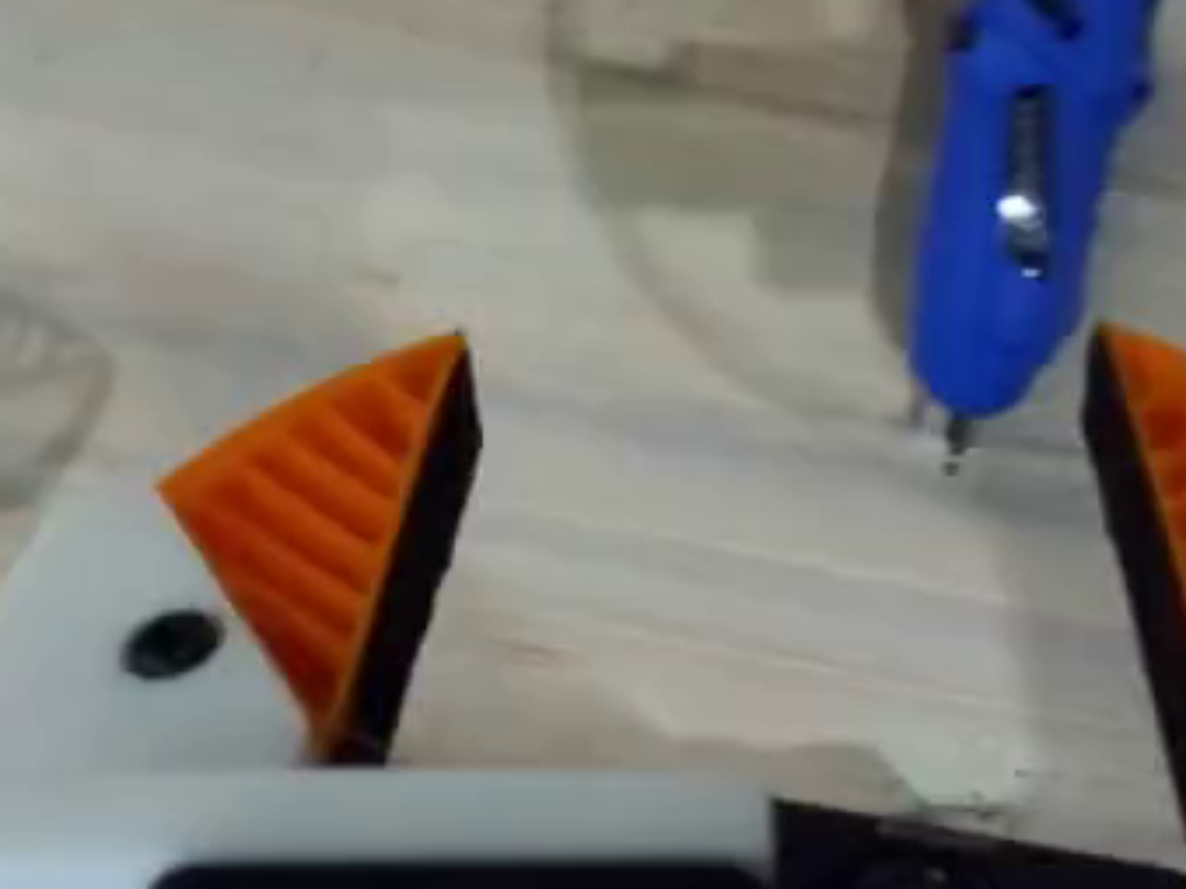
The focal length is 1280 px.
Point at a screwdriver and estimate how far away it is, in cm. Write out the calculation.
Position in the image: (1051, 43)
Edge pixels: (942, 56), (1145, 94)
Span in the image = sqrt((1145 - 942)^2 + (94 - 56)^2) = 207 px
Real span: about 5.2 cm
Distance = focal length * real span / span in the image = 1280 * 5.2 / 207 = 32.2 cm
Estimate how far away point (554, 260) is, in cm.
38.3
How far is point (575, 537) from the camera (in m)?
0.42
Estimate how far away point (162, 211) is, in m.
0.38
